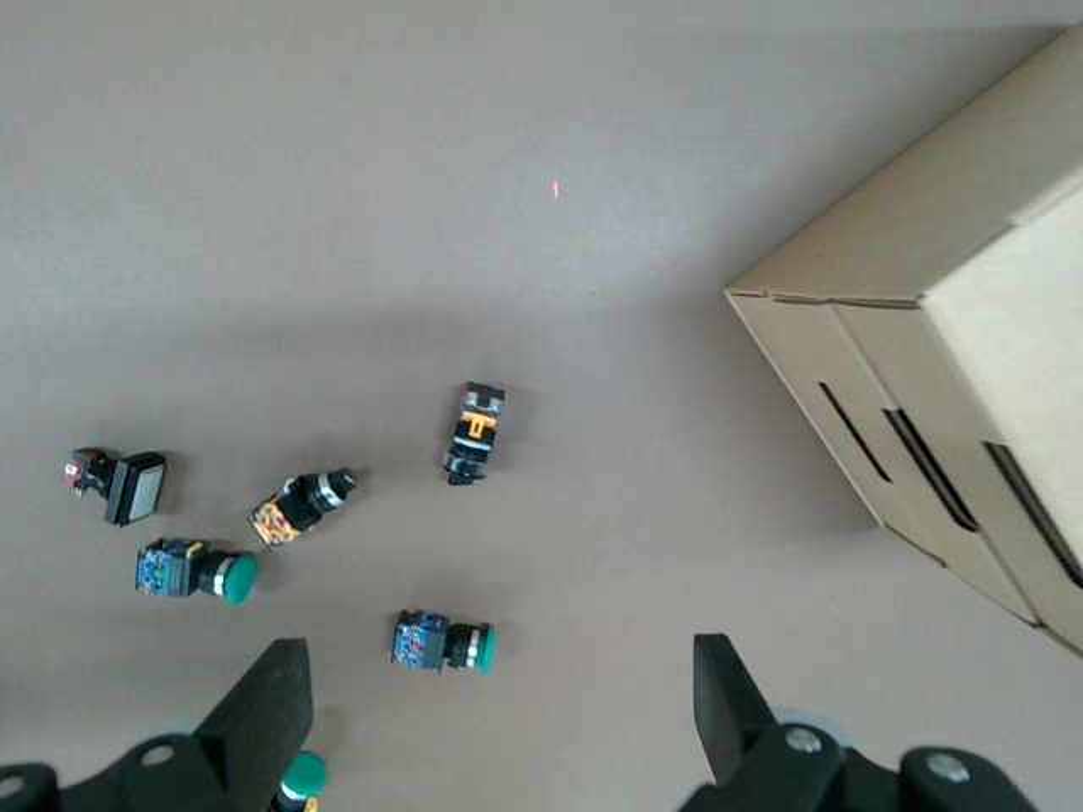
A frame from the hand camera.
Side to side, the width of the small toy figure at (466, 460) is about 2.9 cm.
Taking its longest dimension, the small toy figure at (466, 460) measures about 7.7 cm.
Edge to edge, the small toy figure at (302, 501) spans 3.8 cm.
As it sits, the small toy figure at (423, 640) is 3.1 cm tall.
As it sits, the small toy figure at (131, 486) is 3.3 cm tall.
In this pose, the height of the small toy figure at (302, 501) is 2.7 cm.
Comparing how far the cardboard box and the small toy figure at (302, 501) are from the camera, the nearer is the cardboard box.
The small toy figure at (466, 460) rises 3.7 cm from the work surface.
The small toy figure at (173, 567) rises 3.2 cm from the work surface.
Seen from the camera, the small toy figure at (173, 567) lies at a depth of 48.8 cm.
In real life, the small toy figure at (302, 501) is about 8.1 cm long.
